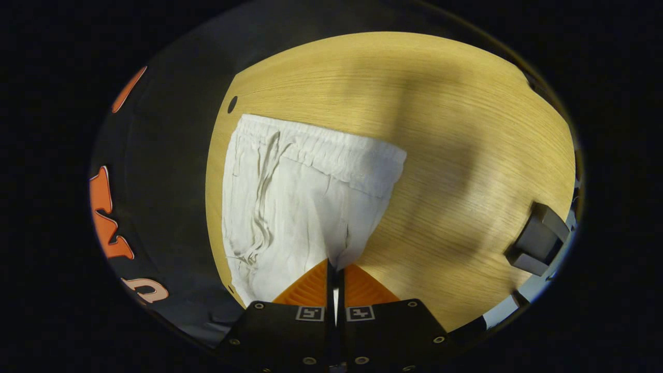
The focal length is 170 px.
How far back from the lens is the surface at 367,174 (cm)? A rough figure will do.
13

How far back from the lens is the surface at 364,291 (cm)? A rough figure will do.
8

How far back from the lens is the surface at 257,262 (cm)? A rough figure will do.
24

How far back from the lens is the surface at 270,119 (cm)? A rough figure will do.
21

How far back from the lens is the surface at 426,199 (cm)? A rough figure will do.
11

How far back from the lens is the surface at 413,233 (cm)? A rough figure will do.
12

